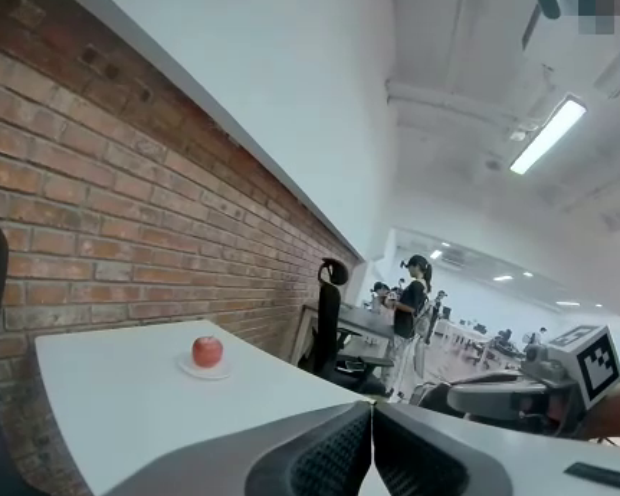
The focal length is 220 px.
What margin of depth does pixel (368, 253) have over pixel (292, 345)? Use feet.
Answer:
4.4
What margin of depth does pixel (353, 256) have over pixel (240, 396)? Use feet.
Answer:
8.3
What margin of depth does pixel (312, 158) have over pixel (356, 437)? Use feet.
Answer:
3.6
